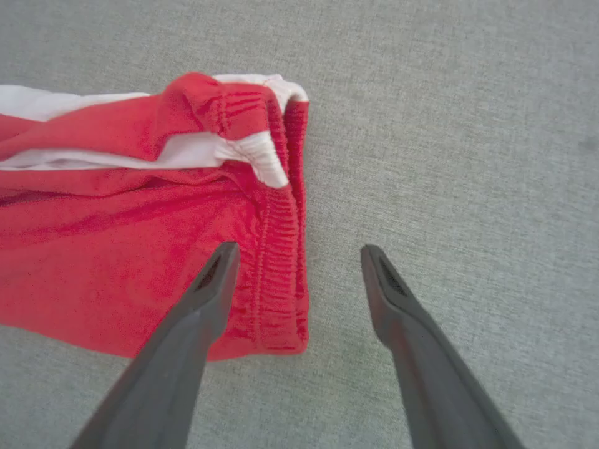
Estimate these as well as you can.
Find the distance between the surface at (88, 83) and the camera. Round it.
Looks like 7 inches.
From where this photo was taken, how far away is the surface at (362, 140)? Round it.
It's roughly 6 inches from the lens.
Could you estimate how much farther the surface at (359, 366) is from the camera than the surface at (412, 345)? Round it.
By about 3 inches.
